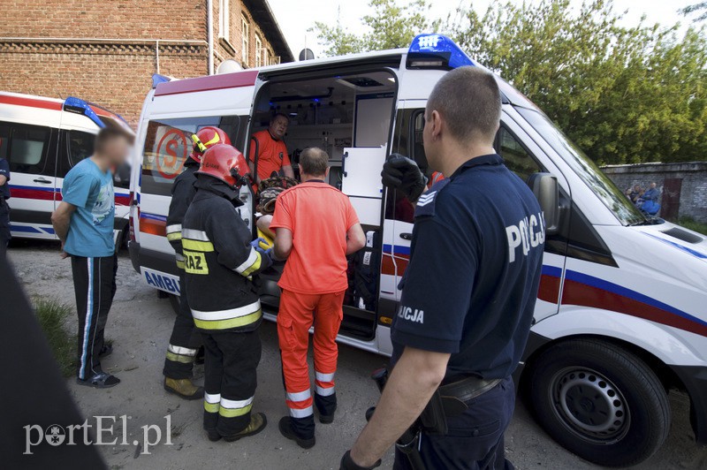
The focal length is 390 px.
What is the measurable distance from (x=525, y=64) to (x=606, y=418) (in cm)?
1616

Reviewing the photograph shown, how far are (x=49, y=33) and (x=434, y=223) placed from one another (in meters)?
13.5

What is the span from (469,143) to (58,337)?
156 inches

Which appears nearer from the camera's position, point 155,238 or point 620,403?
point 620,403

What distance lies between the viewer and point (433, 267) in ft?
3.31

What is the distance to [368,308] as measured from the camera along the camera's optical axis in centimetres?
334

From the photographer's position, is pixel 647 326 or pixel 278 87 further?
pixel 278 87

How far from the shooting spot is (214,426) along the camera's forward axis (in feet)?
8.59

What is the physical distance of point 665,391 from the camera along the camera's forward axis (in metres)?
2.28

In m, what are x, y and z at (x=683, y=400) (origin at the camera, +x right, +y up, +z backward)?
(2.68, -1.34, -3.13)

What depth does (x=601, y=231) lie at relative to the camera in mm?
2314

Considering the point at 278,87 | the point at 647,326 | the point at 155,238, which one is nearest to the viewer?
the point at 647,326

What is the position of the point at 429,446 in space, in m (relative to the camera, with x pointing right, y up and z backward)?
(0.24, -0.67, -1.23)

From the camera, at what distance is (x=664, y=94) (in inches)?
681

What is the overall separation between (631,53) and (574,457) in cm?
1949

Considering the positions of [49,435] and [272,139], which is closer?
[49,435]

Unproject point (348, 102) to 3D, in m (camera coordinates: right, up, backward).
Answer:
(-0.07, 1.98, -5.79)

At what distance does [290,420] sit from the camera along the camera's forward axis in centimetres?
269

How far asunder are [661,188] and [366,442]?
712 inches

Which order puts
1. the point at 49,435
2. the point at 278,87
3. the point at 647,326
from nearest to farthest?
the point at 49,435
the point at 647,326
the point at 278,87

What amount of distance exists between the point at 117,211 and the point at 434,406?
261 inches

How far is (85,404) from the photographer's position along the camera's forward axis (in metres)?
2.93

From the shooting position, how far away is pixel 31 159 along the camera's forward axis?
21.3 ft
